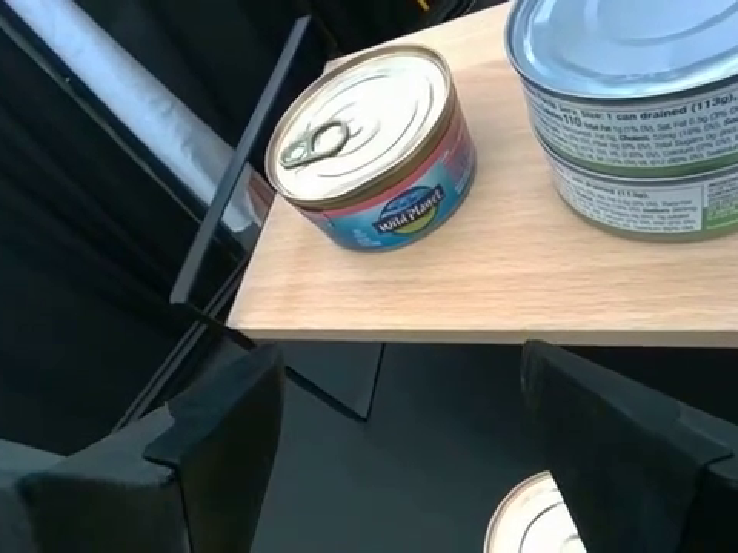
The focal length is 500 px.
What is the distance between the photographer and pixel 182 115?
111.2cm

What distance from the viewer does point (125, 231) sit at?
1175 mm

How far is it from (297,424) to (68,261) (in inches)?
37.78

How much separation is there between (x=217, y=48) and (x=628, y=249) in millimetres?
1307

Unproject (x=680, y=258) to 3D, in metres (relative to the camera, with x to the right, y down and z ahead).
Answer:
(0.097, -0.005, 0.158)

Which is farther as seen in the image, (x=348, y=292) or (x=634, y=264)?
(x=348, y=292)

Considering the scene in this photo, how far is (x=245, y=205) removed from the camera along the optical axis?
4.284 feet

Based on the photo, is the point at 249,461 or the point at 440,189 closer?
the point at 249,461

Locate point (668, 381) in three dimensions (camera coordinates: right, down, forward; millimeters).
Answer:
(163, 57, 274)

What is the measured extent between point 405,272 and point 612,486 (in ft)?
0.446

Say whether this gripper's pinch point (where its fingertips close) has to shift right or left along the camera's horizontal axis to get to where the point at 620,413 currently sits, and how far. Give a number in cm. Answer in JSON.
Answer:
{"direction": "right", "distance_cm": 3.0}

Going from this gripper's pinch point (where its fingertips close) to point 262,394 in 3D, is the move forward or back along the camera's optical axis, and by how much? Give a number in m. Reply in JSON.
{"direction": "back", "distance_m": 0.021}

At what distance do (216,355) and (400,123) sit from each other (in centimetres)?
32.8

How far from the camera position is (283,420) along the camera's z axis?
38.0 centimetres

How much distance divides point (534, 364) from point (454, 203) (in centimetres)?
11.8

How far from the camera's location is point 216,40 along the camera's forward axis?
1.246 m

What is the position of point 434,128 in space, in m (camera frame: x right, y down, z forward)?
(0.023, -0.054, 0.181)

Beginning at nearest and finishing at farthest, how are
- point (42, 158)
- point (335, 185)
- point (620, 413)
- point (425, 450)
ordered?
1. point (620, 413)
2. point (335, 185)
3. point (425, 450)
4. point (42, 158)

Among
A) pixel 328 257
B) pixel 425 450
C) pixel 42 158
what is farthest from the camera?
pixel 42 158

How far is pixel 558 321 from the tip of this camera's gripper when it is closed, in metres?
0.079

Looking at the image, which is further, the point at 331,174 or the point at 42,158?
the point at 42,158

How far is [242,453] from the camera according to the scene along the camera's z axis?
0.080 metres

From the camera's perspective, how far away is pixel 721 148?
0.128 meters

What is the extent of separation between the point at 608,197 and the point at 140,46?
1.156 meters

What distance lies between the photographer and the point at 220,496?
0.072 m

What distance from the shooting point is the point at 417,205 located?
195mm

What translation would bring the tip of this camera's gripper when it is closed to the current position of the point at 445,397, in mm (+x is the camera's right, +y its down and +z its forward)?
(43, 59, 219)
